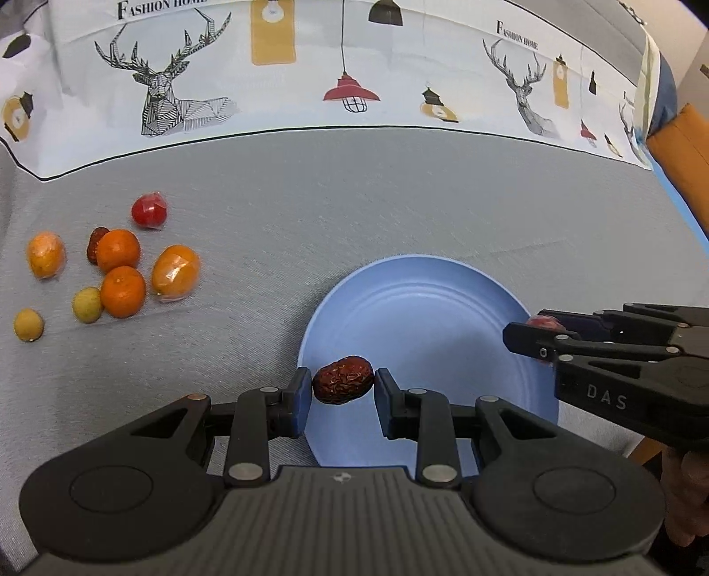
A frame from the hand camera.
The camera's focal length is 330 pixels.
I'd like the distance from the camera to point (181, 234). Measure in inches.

Approx. 10.0in.

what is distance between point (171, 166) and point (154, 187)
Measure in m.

Approx. 0.034m.

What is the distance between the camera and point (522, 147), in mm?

Approx. 451mm.

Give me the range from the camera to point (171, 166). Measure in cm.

Approx. 29.2cm.

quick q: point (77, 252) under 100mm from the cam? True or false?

False.

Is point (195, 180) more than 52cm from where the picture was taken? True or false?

False.

